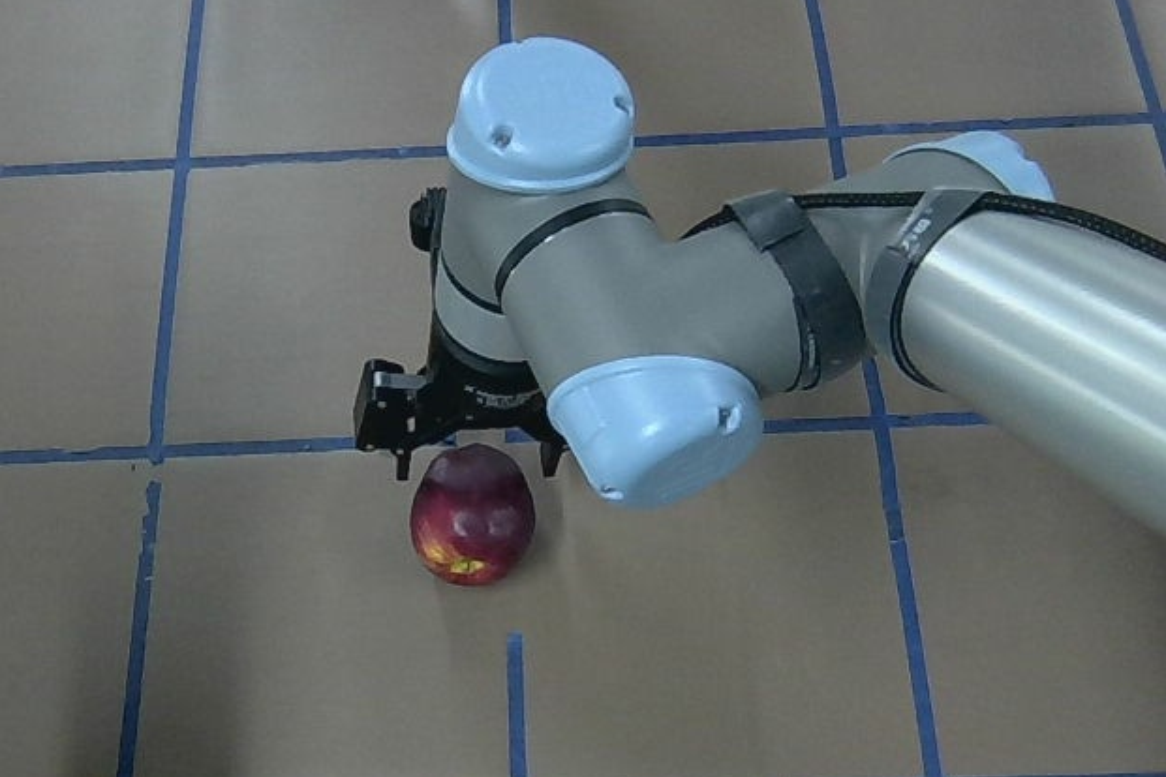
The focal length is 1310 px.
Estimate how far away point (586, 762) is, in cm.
79.1
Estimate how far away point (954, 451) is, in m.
0.863
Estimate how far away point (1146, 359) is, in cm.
39.6
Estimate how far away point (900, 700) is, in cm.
79.9
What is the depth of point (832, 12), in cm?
101.8
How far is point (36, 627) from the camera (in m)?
0.845
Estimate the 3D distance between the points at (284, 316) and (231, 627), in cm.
23.2
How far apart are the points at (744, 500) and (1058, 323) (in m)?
0.436
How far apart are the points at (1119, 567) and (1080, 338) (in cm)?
47.1
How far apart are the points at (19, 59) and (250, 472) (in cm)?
42.3
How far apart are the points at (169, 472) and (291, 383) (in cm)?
10.2
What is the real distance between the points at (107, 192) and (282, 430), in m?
0.249
